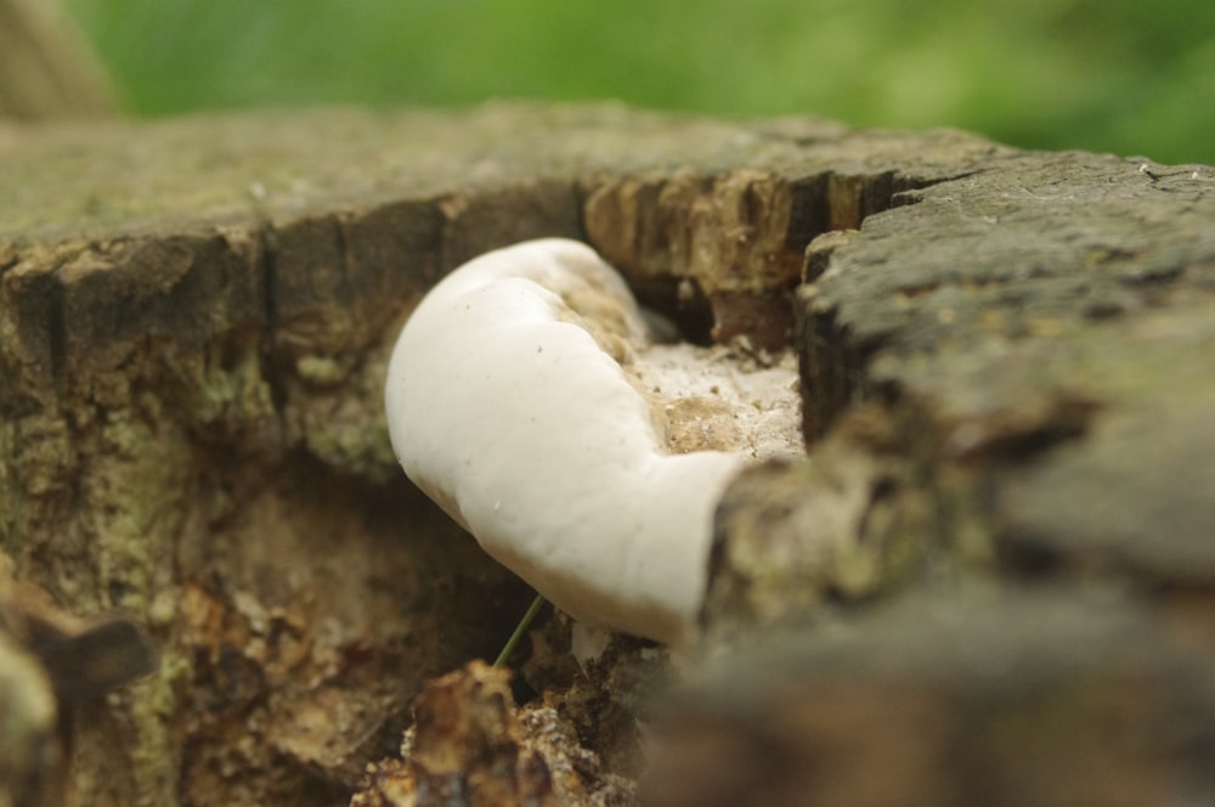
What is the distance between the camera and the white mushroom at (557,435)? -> The depth of the white mushroom at (557,435) is 27.5 centimeters.
